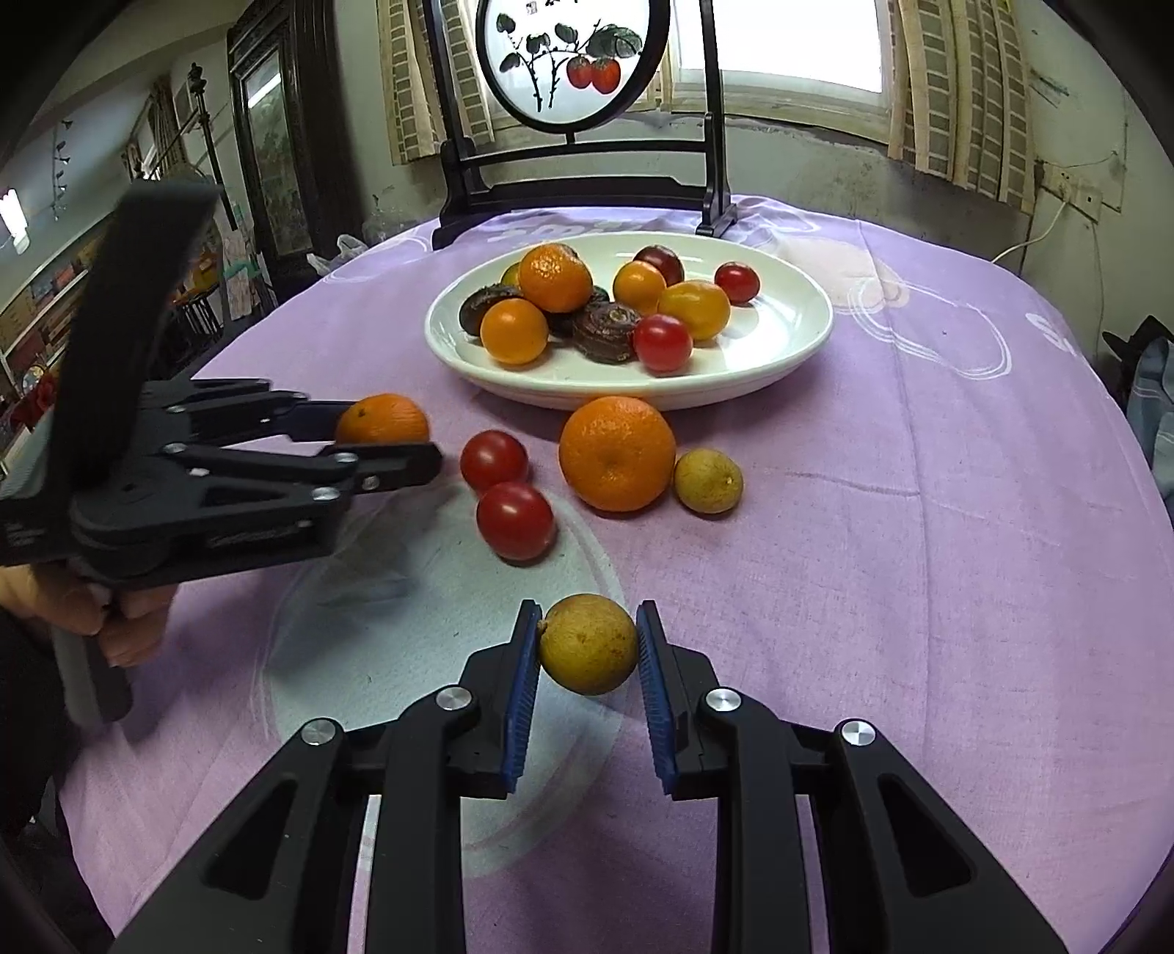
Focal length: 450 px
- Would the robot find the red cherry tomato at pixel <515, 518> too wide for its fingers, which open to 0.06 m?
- No.
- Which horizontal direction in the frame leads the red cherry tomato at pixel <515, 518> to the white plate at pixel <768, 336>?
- Right.
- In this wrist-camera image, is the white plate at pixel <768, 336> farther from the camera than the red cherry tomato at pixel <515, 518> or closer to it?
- Farther.
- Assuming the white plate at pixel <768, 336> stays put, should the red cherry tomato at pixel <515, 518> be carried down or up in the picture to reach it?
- Up.
